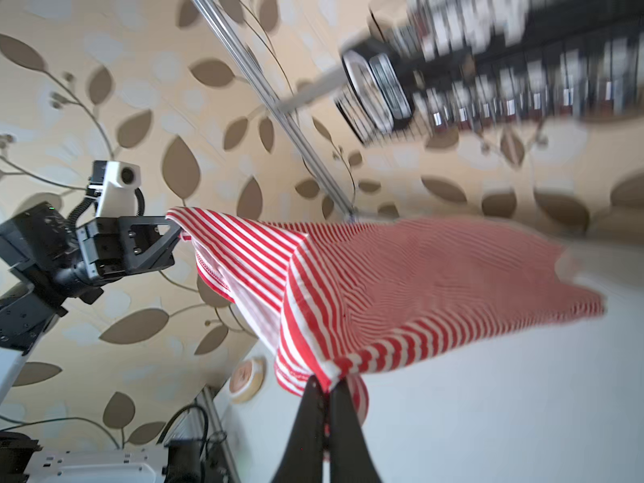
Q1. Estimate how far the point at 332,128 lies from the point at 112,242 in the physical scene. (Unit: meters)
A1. 0.590 meters

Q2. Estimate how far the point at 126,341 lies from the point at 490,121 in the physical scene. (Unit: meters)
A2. 0.915 meters

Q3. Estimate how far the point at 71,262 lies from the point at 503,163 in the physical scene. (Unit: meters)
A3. 0.698 meters

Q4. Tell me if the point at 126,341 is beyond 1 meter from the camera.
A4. no

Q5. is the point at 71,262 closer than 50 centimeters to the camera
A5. yes

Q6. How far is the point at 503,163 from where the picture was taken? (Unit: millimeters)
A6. 497 millimeters

